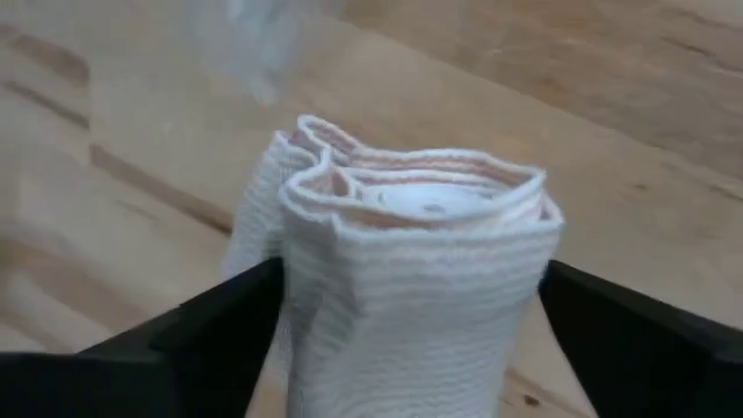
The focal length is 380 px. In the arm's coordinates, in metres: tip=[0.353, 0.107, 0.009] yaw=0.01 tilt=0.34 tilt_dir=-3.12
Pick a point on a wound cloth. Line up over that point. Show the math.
Wound cloth: pixel (308, 302)
Spot straight below the gripper: (413, 274)
Gap right in the image: about -0.021 m
Gap up in the image: about 0.001 m
Image right, in the arm's axes = (cos(yaw), sin(yaw)) = (cos(0.01), sin(0.01)) = (1.000, 0.010)
Image up, in the arm's axes = (-sin(yaw), cos(yaw)) = (-0.010, 1.000)
Move = gap right * image right + gap up * image up = -0.021 * (1.000, 0.010) + 0.001 * (-0.010, 1.000) = (-0.021, 0.001) m
Target = tip + move = (0.353, 0.107) + (-0.021, 0.001) = (0.332, 0.108) m
Length of the move = sqrt((-0.021)^2 + 0.001^2) = 0.021 m
Lined up before moving (within 0.02 m)? 0.021 >= 0.02, so no
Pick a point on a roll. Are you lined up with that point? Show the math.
Roll: pixel (418, 279)
Spot straight below the gripper: (413, 274)
Gap right in the image: about 0.006 m
Gap up in the image: about 0.014 m
Image right, in the arm's axes = (cos(yaw), sin(yaw)) = (cos(0.01), sin(0.01)) = (1.000, 0.010)
Image up, in the arm's axes = (-sin(yaw), cos(yaw)) = (-0.010, 1.000)
Move = gap right * image right + gap up * image up = 0.006 * (1.000, 0.010) + 0.014 * (-0.010, 1.000) = (0.006, 0.014) m
Target = tip + move = (0.353, 0.107) + (0.006, 0.014) = (0.359, 0.121) m
Length of the move = sqrt(0.006^2 + 0.014^2) = 0.015 m
Lined up (within 0.02 m)? 0.015 < 0.02, so yes
